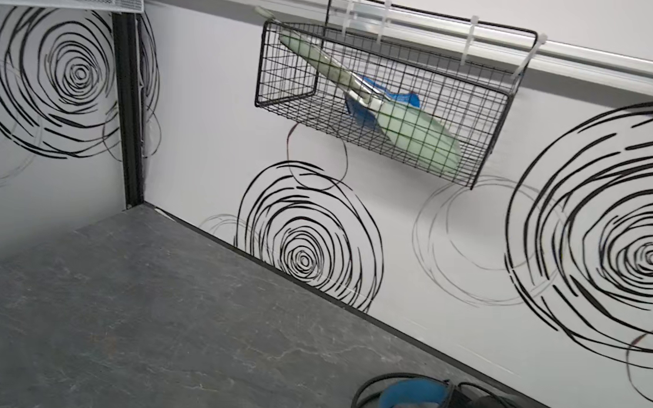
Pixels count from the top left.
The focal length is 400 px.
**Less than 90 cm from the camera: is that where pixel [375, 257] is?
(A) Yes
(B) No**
A

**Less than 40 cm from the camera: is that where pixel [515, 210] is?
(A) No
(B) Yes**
A

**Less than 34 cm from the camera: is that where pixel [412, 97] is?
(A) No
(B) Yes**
A

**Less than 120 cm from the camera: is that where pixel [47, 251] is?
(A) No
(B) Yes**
B

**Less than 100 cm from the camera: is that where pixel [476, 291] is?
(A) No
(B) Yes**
B

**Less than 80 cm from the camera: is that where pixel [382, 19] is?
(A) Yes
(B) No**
A

